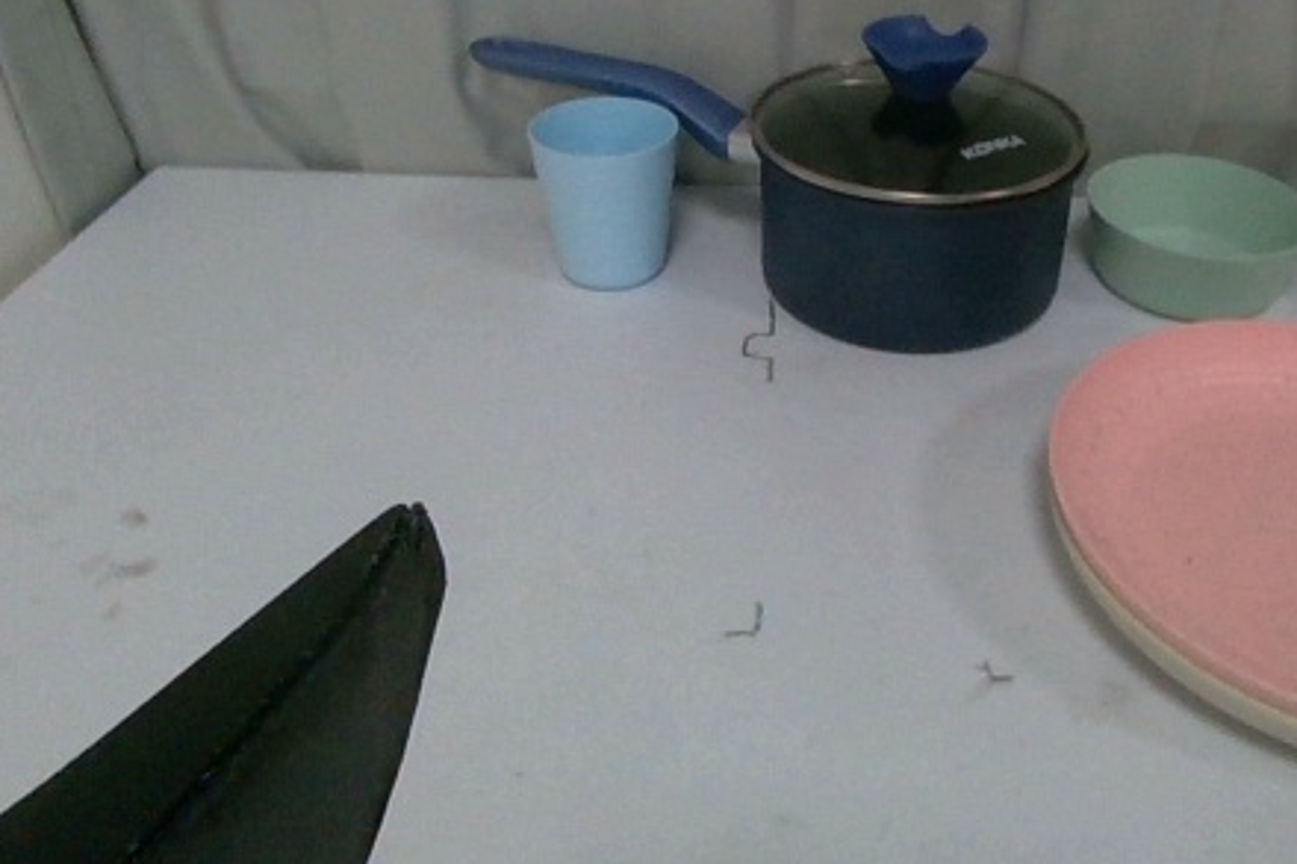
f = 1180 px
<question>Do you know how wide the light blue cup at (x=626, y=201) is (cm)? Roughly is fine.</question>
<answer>6 centimeters</answer>
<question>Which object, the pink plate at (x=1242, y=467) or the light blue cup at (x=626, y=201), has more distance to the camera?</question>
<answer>the light blue cup</answer>
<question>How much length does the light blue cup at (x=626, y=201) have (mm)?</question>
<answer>104 millimeters</answer>
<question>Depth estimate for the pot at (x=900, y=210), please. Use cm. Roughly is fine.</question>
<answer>53 centimeters</answer>
